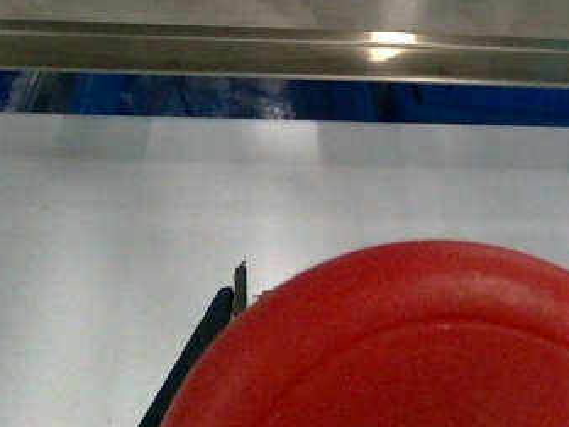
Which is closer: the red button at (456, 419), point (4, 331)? The red button at (456, 419).
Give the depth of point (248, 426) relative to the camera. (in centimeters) 6.6 cm.
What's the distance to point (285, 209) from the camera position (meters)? 0.394 m.
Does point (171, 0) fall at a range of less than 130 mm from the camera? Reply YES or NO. NO.
